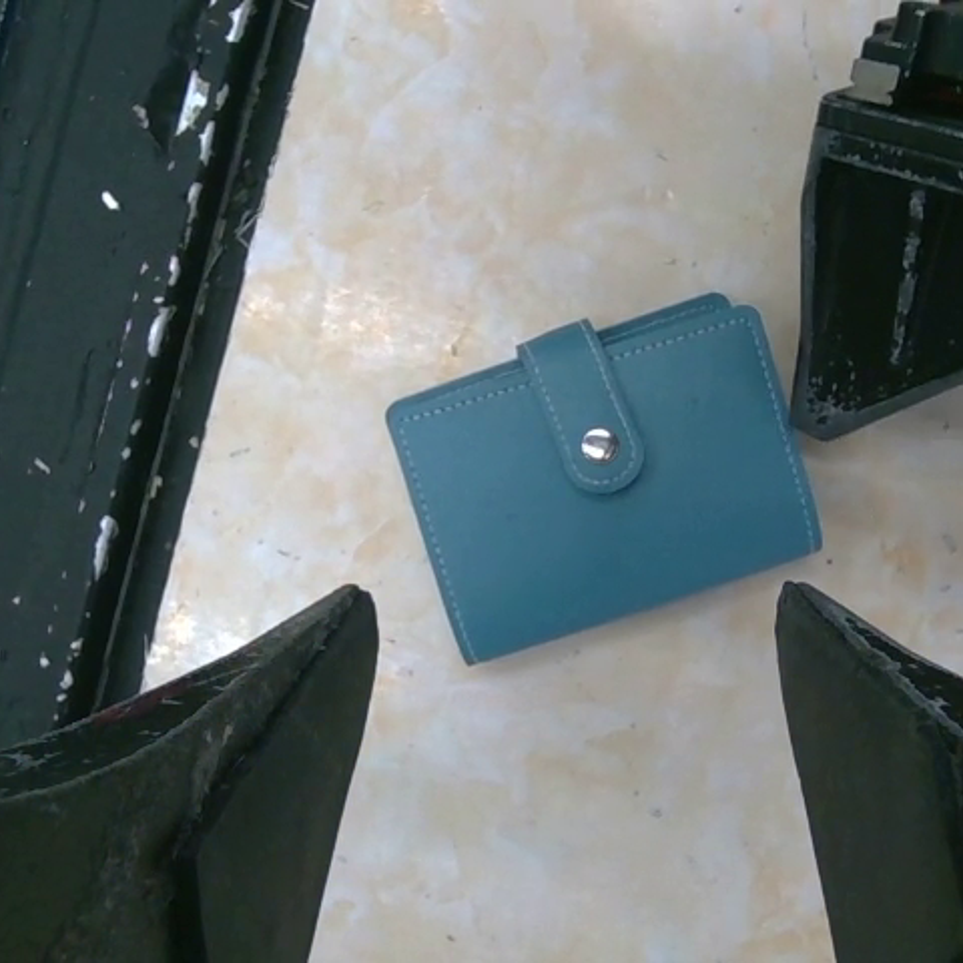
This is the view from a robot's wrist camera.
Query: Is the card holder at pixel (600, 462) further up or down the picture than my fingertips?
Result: up
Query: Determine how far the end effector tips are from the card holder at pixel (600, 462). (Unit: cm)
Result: roughly 8.5 cm
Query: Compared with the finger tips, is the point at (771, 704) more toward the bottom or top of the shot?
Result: bottom
